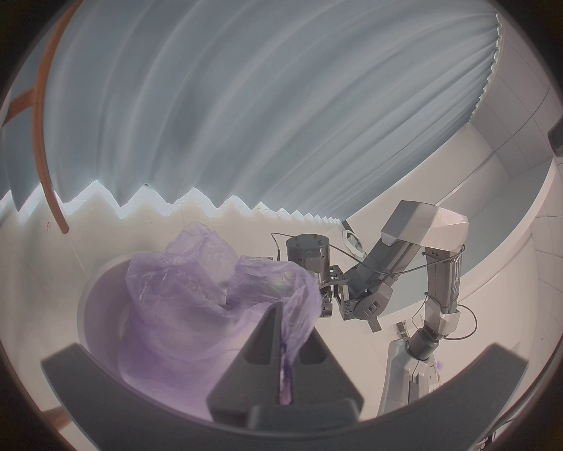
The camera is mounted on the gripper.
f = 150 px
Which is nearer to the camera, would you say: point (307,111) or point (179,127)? Point (179,127).
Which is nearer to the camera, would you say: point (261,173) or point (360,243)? Point (261,173).
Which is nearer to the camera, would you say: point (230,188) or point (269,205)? Point (230,188).
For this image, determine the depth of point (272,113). 41.0 cm.
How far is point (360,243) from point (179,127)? 232.4 cm.
